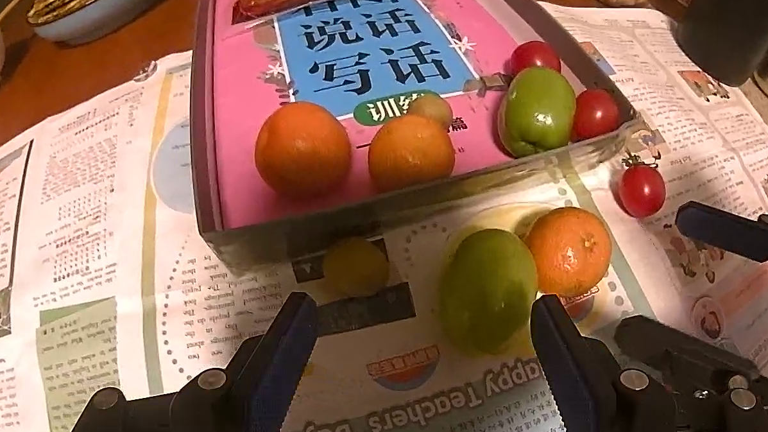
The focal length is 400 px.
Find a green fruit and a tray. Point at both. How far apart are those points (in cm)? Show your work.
Green fruit: pixel (487, 289), depth ≈ 14.0 cm
Tray: pixel (436, 201), depth ≈ 17.2 cm
Offset across the image ≈ 3.6 cm
Depth offset = 17.2 - 14.0 = 3.2 cm
Distance = sqrt(offset across the image^2 + depth offset^2) = sqrt(3.6^2 + 3.2^2) = 4.8 cm
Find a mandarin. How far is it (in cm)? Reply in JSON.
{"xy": [569, 251], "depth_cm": 15.6}
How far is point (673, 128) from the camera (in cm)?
25.6
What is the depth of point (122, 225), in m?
0.167
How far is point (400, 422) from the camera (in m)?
0.141
